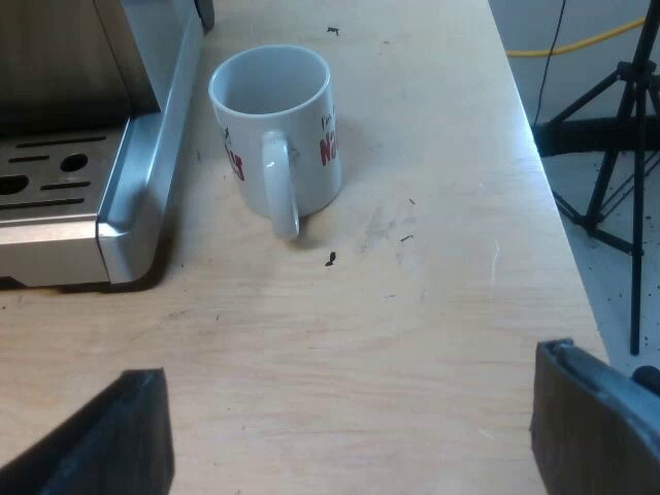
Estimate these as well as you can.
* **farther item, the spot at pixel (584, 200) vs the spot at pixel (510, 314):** the spot at pixel (584, 200)
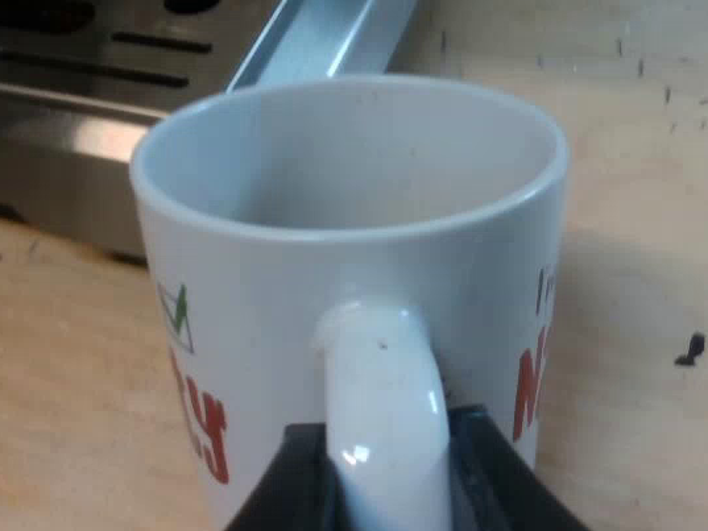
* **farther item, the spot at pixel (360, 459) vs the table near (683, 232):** the table near (683, 232)
